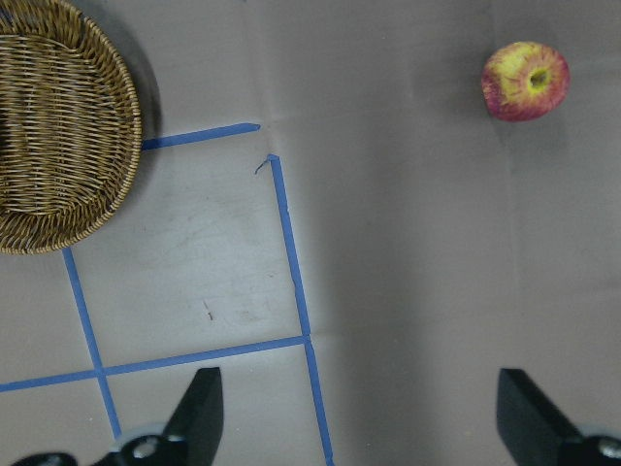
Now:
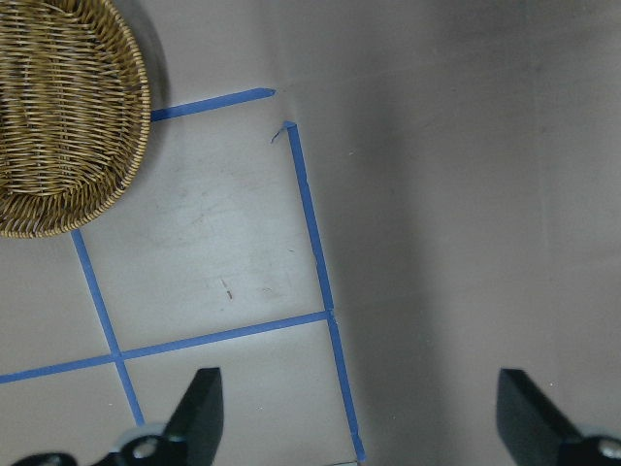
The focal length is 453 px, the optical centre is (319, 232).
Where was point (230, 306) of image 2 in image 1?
[210, 327]
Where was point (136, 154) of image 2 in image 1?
[125, 180]
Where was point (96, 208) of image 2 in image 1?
[86, 228]
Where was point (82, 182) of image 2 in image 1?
[75, 203]
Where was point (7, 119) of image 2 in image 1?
[9, 143]
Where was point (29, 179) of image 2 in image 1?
[26, 199]
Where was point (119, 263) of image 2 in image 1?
[106, 282]
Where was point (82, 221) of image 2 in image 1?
[72, 241]
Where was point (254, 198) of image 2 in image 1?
[237, 225]
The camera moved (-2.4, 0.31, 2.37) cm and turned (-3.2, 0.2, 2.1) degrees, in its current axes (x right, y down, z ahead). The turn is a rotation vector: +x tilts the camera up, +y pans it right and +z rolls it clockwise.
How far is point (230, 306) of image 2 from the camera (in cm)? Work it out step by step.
Match in image 1: (210, 327)
Lens distortion: small
Corrected for the turn = (210, 327) rotated by (3.2, -0.2, -2.1) degrees = (213, 305)
Shift in x = 213 - 230 = -17 px
Pixels from centre = 213 - 319 = -106 px
Depth = (focal length * move right - pixels from centre * move ahead) / shift = (453 * (-2.4) - (-106) * 2.37) / (-17) = (-1087.2 - (-251.22)) / (-17) = -835.98 / (-17) = 49.2 cm
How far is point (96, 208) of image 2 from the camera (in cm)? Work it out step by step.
Match in image 1: (86, 228)
Lens distortion: small
Corrected for the turn = (86, 228) rotated by (3.2, -0.2, -2.1) degrees = (83, 211)
Shift in x = 83 - 96 = -13 px
Pixels from centre = 83 - 319 = -236 px
Depth = (focal length * move right - pixels from centre * move ahead) / shift = (453 * (-2.4) - (-236) * 2.37) / (-13) = (-1087.2 - (-559.32)) / (-13) = -527.88 / (-13) = 40.6 cm
